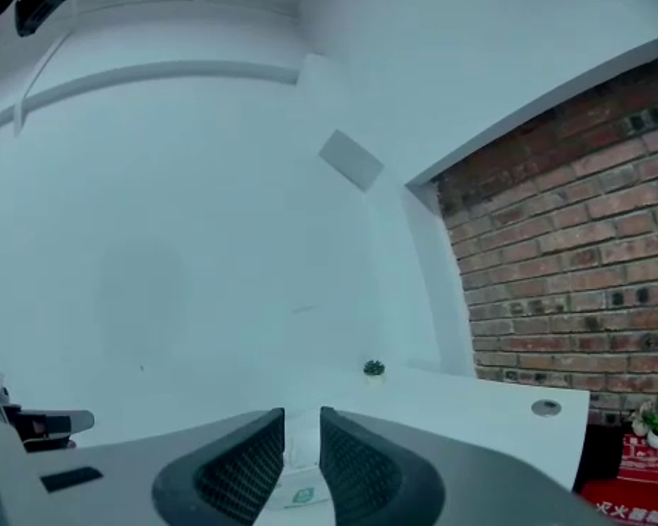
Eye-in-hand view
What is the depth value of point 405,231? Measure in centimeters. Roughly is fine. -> 72
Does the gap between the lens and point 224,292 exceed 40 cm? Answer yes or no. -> Yes.
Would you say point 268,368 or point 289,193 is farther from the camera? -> point 289,193
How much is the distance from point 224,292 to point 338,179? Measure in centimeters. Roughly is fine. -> 59
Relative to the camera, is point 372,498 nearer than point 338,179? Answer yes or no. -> Yes.
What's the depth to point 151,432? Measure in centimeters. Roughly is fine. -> 31
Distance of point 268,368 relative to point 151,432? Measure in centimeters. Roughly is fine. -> 36
